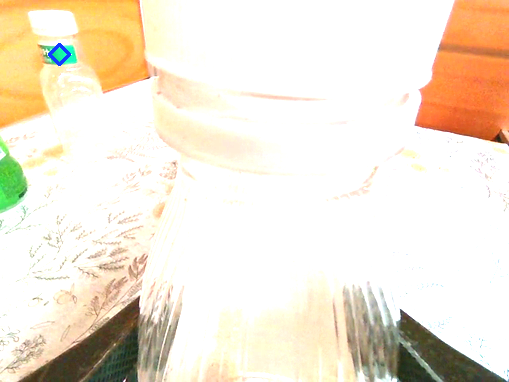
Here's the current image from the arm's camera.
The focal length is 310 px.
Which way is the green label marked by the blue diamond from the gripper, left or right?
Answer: left
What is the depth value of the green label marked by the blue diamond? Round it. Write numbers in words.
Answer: thirty-two centimetres
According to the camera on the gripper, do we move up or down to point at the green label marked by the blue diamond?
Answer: up
